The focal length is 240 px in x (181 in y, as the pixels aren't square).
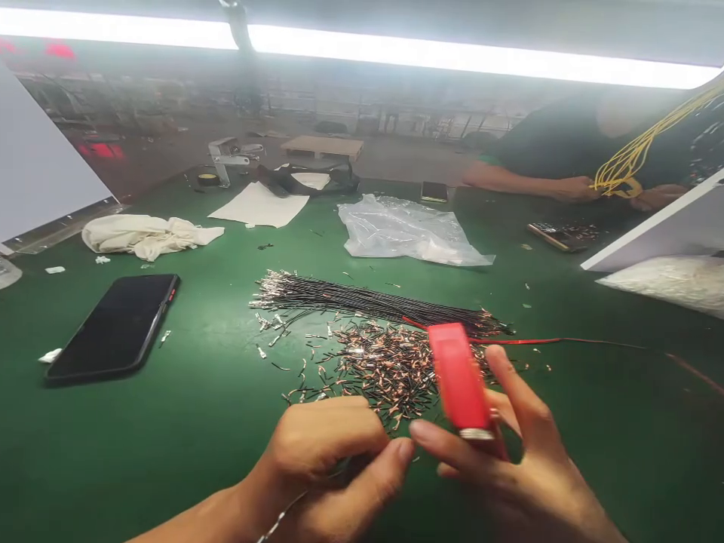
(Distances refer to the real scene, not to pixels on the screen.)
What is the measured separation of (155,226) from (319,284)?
30.8 centimetres

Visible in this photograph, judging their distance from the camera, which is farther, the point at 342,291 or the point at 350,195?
the point at 350,195

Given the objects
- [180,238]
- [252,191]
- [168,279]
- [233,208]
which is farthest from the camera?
[252,191]

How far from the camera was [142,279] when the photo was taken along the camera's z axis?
1.015 ft

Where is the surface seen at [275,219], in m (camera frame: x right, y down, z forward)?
(-0.187, -0.149, 0.501)

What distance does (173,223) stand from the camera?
39.3 centimetres

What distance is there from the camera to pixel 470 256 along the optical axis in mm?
416

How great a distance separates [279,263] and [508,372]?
1.131ft

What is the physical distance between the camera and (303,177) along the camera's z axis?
2.231ft

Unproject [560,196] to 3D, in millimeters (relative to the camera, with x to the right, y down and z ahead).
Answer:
(550, -279, 697)

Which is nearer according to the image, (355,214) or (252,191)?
(355,214)

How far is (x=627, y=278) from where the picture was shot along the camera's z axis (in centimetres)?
43.4

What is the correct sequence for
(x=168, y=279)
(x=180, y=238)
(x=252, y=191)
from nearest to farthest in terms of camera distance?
(x=168, y=279)
(x=180, y=238)
(x=252, y=191)

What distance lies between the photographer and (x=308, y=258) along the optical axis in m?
0.414

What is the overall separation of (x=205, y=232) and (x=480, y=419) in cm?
49.7

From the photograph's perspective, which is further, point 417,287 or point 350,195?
point 350,195

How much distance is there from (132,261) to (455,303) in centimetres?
51.4

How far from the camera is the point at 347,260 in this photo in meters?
0.419

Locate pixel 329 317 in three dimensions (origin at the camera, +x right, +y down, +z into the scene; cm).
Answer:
(-4.3, 8.2, 31.5)

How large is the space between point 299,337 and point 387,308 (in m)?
0.126

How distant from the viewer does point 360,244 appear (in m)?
0.425

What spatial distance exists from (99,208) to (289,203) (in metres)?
0.393

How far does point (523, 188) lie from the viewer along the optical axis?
733 millimetres
